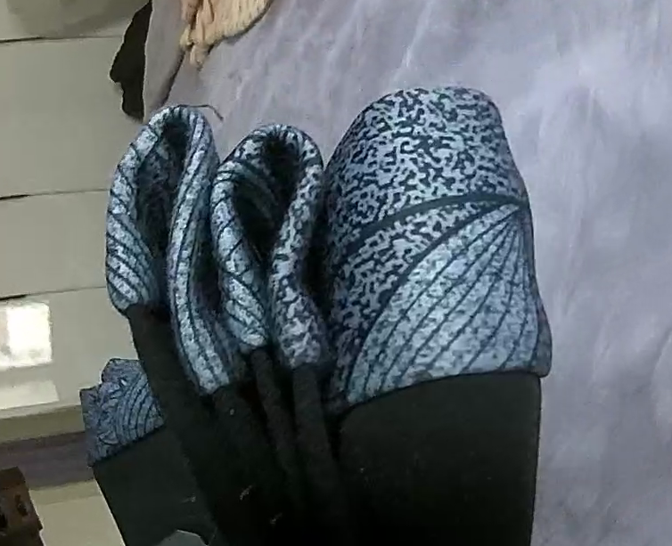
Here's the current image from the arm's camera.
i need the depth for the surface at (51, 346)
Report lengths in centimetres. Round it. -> I'd say 169cm.
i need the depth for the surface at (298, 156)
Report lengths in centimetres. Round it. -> I'd say 9cm.
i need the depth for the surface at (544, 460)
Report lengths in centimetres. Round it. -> I'd say 20cm.
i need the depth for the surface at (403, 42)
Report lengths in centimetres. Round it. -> I'd say 30cm.
